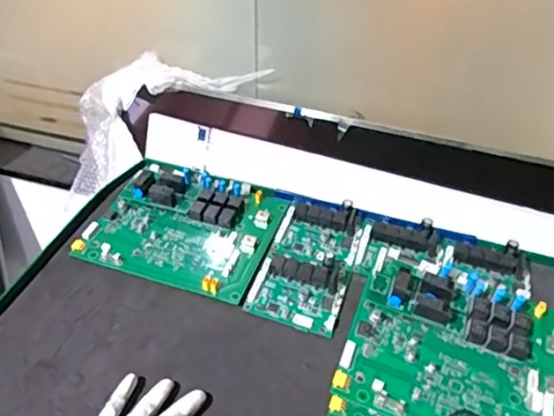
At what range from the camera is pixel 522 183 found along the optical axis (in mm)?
921

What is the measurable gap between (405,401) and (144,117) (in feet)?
2.639

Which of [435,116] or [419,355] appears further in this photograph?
[435,116]

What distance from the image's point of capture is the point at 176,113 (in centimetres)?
105.5

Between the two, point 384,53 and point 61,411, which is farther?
point 384,53

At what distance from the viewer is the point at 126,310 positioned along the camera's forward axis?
546mm

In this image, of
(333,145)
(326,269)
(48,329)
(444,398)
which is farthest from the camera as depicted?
(333,145)

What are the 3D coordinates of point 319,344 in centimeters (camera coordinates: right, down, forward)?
(4.1, 13.3, 52.7)

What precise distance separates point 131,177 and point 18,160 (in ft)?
2.429

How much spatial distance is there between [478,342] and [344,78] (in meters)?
0.614

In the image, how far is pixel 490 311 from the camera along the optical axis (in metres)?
0.517

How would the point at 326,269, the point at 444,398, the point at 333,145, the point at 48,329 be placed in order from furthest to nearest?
the point at 333,145 > the point at 326,269 > the point at 48,329 > the point at 444,398

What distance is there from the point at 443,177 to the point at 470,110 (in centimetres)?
14.5

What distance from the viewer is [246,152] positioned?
40.32 inches

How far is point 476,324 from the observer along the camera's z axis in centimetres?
50.3

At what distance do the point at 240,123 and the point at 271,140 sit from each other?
0.240ft

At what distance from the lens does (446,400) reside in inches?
18.18

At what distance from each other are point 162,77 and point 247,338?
0.657 m

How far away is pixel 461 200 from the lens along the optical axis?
0.964 m

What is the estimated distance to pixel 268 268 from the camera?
59.0 centimetres

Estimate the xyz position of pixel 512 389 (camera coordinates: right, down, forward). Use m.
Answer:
(0.205, 0.158, 0.474)

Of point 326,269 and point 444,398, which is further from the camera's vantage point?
point 326,269

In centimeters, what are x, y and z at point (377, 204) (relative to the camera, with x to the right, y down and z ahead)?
(17.8, -0.7, 96.0)
